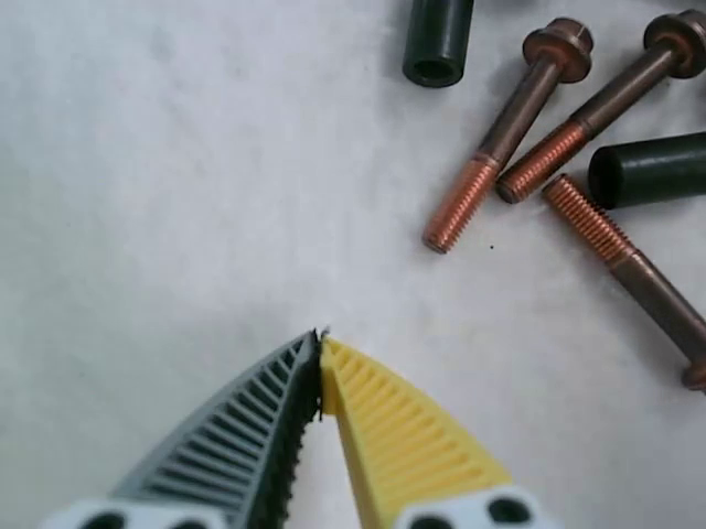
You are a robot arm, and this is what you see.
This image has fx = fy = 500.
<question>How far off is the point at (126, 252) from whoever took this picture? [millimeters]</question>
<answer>166mm</answer>
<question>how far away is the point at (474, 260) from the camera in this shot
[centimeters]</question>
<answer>16.1cm</answer>
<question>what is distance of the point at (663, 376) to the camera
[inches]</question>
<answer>6.0in</answer>
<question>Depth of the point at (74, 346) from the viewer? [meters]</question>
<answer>0.162m</answer>
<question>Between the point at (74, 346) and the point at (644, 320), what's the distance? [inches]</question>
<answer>7.2in</answer>
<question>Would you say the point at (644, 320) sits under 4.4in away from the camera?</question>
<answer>no</answer>
